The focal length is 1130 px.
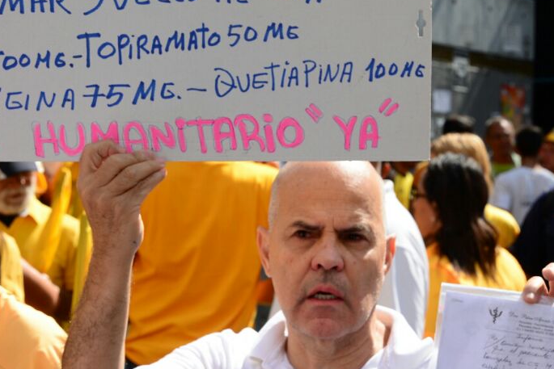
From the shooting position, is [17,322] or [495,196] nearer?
[17,322]

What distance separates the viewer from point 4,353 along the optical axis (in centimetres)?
265

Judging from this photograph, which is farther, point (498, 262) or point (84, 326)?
point (498, 262)

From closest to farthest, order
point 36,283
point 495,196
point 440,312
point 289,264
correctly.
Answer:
point 440,312
point 289,264
point 36,283
point 495,196

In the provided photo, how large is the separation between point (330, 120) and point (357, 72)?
0.35 feet

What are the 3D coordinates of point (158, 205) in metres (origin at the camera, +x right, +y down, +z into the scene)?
(-0.48, 0.08, 4.54)

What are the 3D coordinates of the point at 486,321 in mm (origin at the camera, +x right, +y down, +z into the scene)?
(381, 250, 2056)

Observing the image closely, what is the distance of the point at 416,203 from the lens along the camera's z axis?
487 cm

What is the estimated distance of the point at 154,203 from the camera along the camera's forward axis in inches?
178

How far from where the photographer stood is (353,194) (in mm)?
2521

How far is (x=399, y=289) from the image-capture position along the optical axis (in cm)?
382

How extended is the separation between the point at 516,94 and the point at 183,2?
10265 millimetres

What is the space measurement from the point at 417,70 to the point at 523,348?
0.56 m

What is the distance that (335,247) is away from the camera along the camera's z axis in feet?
8.11

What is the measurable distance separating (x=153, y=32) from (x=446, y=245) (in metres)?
2.76

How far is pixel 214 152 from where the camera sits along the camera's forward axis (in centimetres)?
216

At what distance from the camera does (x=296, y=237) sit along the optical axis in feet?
8.26

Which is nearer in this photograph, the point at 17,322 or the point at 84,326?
the point at 84,326

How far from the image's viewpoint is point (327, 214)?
2.50 metres

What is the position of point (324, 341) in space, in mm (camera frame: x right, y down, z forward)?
(104, 342, 2459)

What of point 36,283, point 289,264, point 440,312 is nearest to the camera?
point 440,312

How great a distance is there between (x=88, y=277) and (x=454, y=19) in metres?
9.05

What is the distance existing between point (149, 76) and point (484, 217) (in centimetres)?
287
